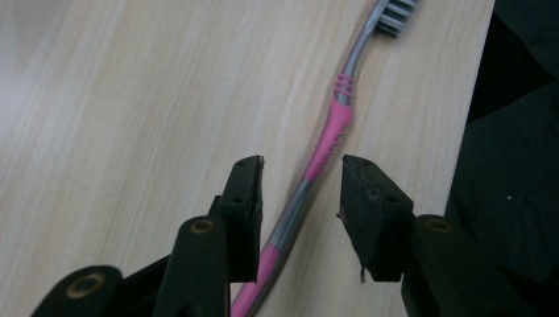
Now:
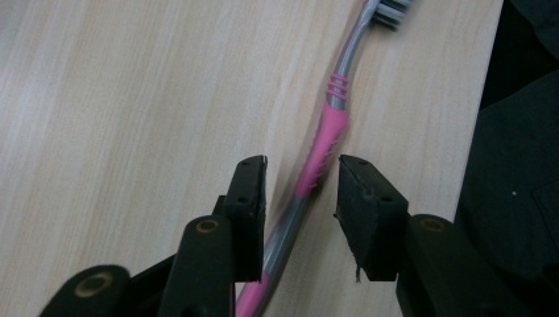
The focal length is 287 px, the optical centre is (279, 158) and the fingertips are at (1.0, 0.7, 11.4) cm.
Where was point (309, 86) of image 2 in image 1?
[318, 85]
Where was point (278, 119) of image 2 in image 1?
[290, 114]
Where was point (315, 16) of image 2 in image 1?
[326, 24]
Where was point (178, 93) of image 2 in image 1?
[201, 88]
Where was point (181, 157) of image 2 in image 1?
[201, 146]
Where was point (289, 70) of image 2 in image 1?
[301, 71]
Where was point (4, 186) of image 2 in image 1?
[34, 184]
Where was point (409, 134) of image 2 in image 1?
[407, 128]
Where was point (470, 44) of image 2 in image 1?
[462, 51]
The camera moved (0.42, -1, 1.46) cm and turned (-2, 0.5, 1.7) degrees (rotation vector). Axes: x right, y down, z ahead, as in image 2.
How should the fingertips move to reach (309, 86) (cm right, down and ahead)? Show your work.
Same point in image 1: (318, 85)
Lens distortion: small
Without the rotation = (318, 85) rotated by (2, -0.5, -1.7) degrees = (313, 73)
Parallax in y = 73 - 86 = -13 px
Pixels from centre = 73 - 158 = -85 px
Depth = (focal length * move down - pixels from centre * move ahead) / parallax = (287 * (-1) - (-85) * 1.46) / (-13) = (-287 - (-124.1)) / (-13) = -162.9 / (-13) = 12.5 cm
Right of the camera = (x - centre x) * depth / focal length = (309 - 279) * 12.5 / 287 = 1.3 cm
Down from the camera = (y - centre y) * depth / focal length = (86 - 158) * 12.5 / 287 = -3.1 cm
From the fingertips = (right, down, depth) - fingertips = (1.3, -3.1, 12.5) - (1.0, 0.7, 11.4) = (0.3, -3.8, 1.1) cm
If I closed now, would that point be between the fingertips? no
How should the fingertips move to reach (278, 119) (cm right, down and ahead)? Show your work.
Same point in image 1: (290, 114)
Lens distortion: small
Without the rotation = (290, 114) rotated by (2, -0.5, -1.7) degrees = (286, 103)
Parallax in y = 103 - 119 = -16 px
Pixels from centre = 103 - 158 = -55 px
Depth = (focal length * move down - pixels from centre * move ahead) / parallax = (287 * (-1) - (-55) * 1.46) / (-16) = (-287 - (-80.3)) / (-16) = -206.7 / (-16) = 12.9 cm
Right of the camera = (x - centre x) * depth / focal length = (278 - 279) * 12.9 / 287 = 0.0 cm
Down from the camera = (y - centre y) * depth / focal length = (119 - 158) * 12.9 / 287 = -1.8 cm
From the fingertips = (right, down, depth) - fingertips = (0.0, -1.8, 12.9) - (1.0, 0.7, 11.4) = (-1.0, -2.5, 1.5) cm
If I closed now, would that point be between the fingertips? no
